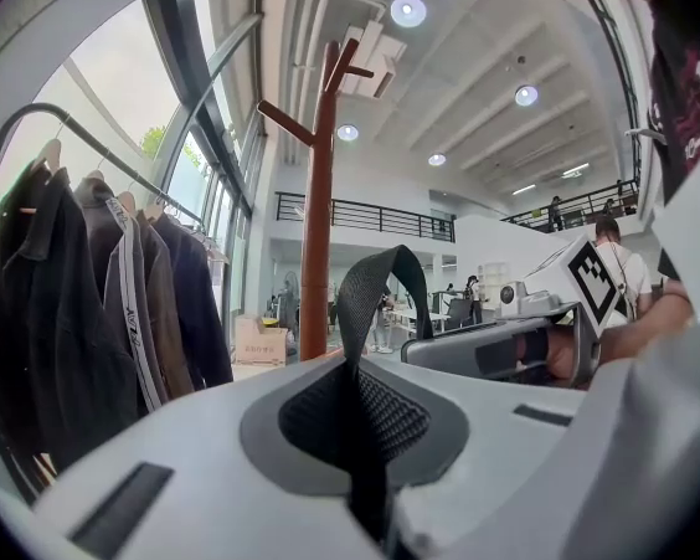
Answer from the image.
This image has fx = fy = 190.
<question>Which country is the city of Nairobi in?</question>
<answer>Kenya</answer>
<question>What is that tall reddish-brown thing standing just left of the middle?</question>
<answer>It looks like a wooden coat stand with angled pegs.</answer>
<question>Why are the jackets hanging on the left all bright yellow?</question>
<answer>They aren't; they're dark colours.</answer>
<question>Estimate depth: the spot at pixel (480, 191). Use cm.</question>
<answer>Somewhere near 618 centimeters.</answer>
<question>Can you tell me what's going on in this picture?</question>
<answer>It's a wide-angle view of a bright, high-ceilinged indoor space with clothes on a rack by tall windows, people in the background, and a grey device with a black strap up close.</answer>
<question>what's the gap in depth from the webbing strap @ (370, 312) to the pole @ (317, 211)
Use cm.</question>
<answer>10 centimeters, approximately.</answer>
